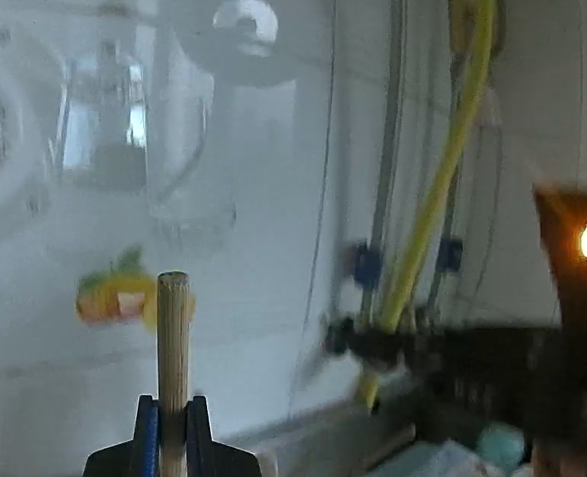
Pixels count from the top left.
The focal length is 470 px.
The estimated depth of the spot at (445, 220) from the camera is 54.7 cm.
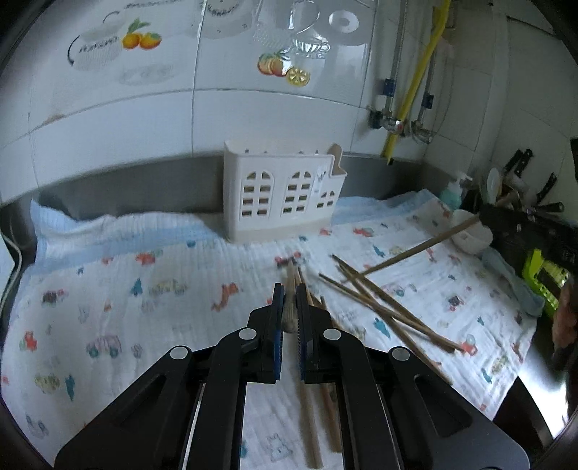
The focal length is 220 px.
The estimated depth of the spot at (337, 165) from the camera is 36.6 cm.
